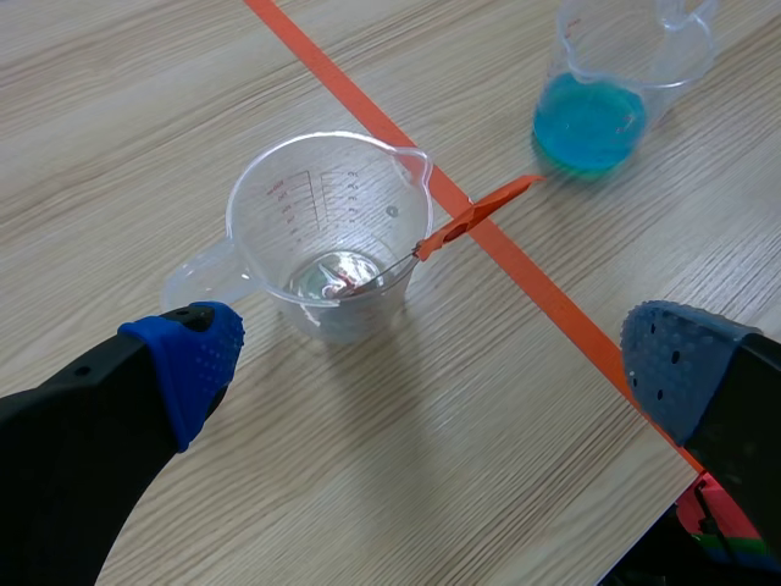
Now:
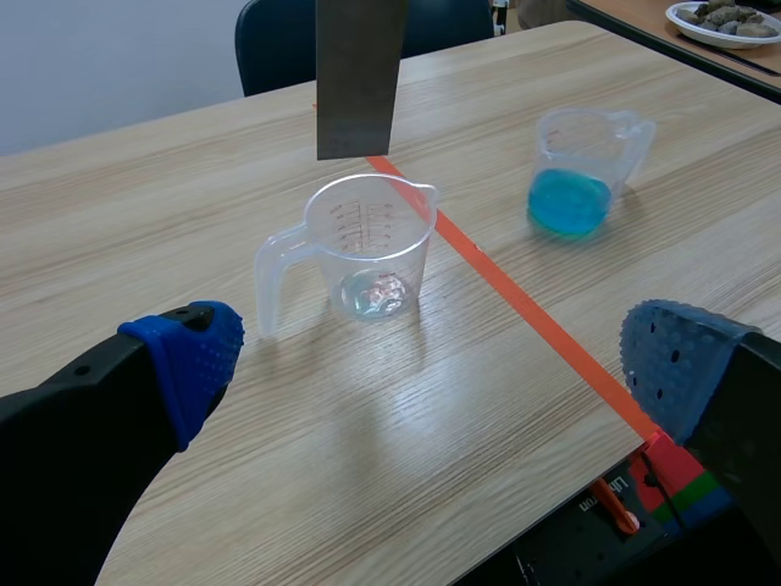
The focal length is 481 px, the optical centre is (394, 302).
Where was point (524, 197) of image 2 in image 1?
[527, 114]
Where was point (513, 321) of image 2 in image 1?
[527, 315]
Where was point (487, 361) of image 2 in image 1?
[500, 381]
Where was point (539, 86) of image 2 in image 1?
out of view
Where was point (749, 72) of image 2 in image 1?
out of view
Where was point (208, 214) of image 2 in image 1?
[87, 176]
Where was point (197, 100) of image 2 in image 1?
out of view
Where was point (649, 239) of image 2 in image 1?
[689, 171]
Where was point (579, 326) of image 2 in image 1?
[611, 315]
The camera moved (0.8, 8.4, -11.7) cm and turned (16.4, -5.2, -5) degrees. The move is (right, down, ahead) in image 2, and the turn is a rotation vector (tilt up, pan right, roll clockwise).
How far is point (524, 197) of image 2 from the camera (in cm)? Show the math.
Same point in image 1: (527, 114)
Lens distortion: small
With the camera's turn undone = (527, 114) rotated by (-16.4, 5.2, 5) degrees = (575, 271)
Shift in y = 271 − 197 = 74 px
Pixels from centre = 271 − 302 = -31 px
Depth = (focal length × move down − pixels from centre × move ahead) / shift = (481 × 8.4 − (-31) × (-11.7)) / 74 = (4040.4 − 362.7) / 74 = 3677.7 / 74 = 49.7 cm
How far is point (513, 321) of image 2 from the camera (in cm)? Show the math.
Same point in image 1: (527, 315)
Lens distortion: small
With the camera's turn undone = (527, 315) rotated by (-16.4, 5.2, 5) degrees = (576, 475)
Shift in y = 475 − 321 = 154 px
Pixels from centre = 475 − 302 = 173 px
Depth = (focal length × move down − pixels from centre × move ahead) / shift = (481 × 8.4 − 173 × (-11.7)) / 154 = (4040.4 − (-2024.1)) / 154 = 6064.5 / 154 = 39.4 cm
